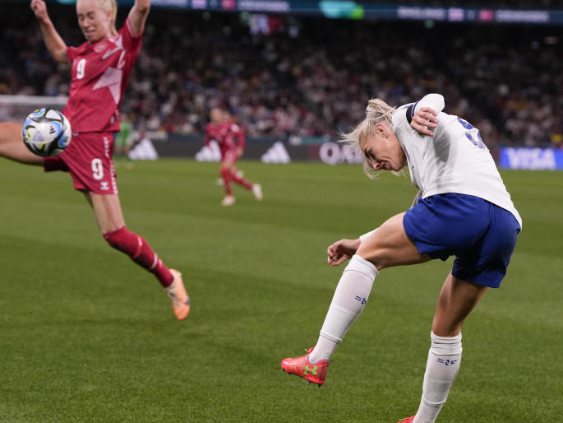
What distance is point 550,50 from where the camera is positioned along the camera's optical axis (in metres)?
53.4

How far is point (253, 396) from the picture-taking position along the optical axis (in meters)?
5.39

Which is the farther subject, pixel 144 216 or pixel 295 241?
pixel 144 216

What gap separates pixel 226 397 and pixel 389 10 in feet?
143

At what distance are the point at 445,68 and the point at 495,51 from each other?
3093 millimetres

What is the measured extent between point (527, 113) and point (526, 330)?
4287cm

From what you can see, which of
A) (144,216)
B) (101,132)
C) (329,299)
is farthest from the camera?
(144,216)

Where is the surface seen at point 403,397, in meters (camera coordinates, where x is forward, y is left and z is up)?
(5.50, -0.70, -1.07)

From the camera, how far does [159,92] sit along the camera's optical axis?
45.9 m

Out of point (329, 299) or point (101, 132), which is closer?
point (101, 132)

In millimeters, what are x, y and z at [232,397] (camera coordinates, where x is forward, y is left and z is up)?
(5327, 279, -1051)

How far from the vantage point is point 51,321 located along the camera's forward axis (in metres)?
7.29

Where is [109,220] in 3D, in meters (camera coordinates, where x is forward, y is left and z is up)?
(6.93, 1.27, -0.07)

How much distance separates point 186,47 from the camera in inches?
1924

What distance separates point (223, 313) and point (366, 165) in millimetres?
3775

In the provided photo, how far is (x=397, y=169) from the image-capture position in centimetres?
439

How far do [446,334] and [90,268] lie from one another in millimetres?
6476

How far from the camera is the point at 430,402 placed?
4.50m

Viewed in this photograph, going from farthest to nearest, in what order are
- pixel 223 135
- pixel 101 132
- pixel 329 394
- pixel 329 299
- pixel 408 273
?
pixel 223 135 → pixel 408 273 → pixel 329 299 → pixel 101 132 → pixel 329 394

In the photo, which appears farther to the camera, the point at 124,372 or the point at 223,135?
the point at 223,135

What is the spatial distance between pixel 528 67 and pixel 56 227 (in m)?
42.4

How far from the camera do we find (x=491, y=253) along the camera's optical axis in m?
4.19

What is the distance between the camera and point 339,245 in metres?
4.51
